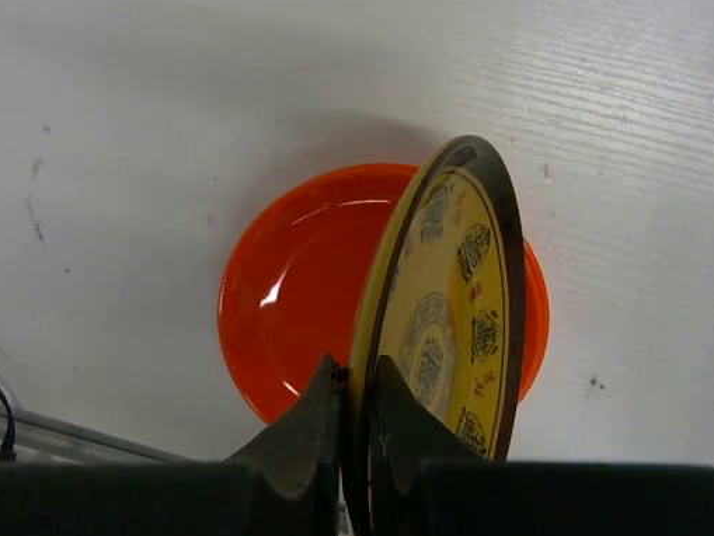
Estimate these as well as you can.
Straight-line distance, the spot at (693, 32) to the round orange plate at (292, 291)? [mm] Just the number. 202
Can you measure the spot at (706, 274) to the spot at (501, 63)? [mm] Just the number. 133
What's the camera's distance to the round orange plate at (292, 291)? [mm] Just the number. 266
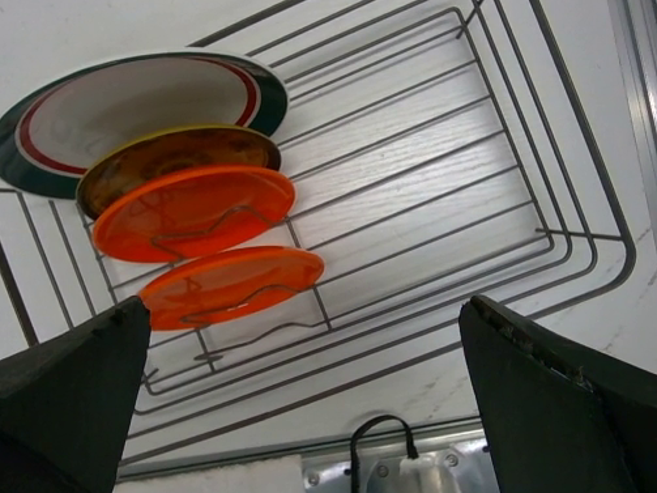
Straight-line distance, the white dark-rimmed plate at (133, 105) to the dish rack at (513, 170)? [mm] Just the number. 299
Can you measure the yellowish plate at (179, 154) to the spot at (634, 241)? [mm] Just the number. 364
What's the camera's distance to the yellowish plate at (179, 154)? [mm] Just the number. 333
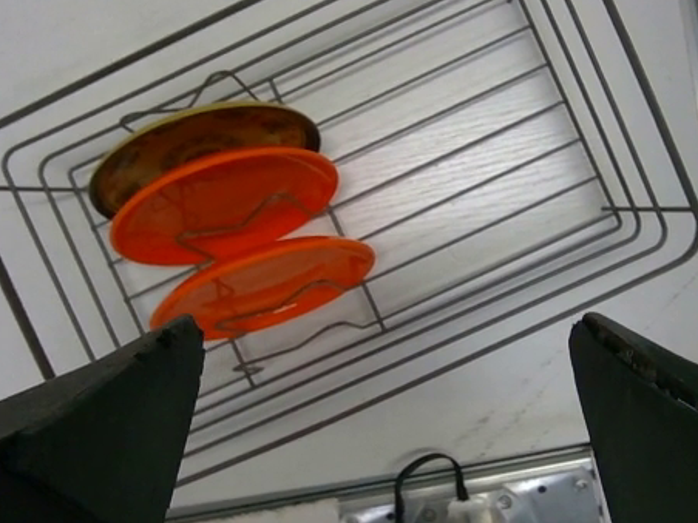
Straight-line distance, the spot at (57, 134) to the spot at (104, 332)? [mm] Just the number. 159
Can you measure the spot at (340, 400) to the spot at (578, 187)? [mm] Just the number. 246
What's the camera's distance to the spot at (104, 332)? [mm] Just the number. 496
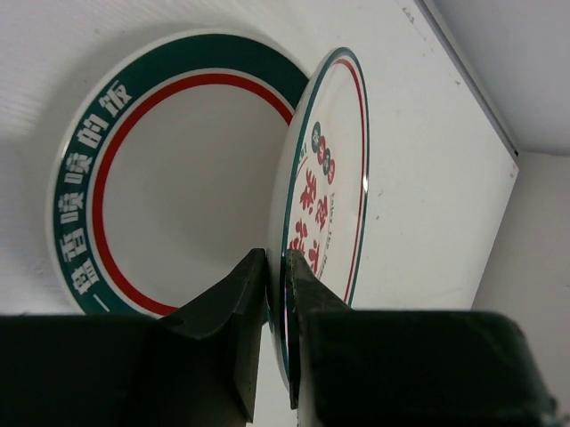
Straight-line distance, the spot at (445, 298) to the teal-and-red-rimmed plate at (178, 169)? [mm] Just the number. 575
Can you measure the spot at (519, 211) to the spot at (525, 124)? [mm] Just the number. 232
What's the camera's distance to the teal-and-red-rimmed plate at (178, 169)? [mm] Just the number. 187
